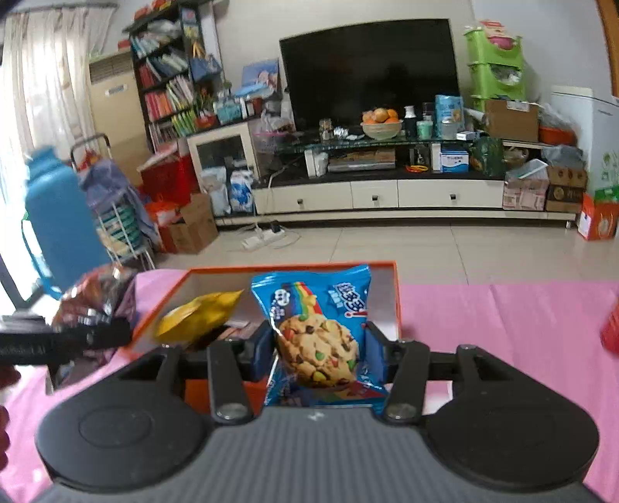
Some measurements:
Between the surface at (299, 101) and the surface at (412, 384), what's the distance? Approx. 1.784 meters.
How far is the surface at (412, 384) from me, looking through this camera? Approx. 0.068 meters.
How distant is the surface at (199, 207) from the surface at (556, 293)? Approx. 1.690 meters.
Q: distance between the surface at (215, 402) and the surface at (400, 349)? Approx. 0.063 meters.
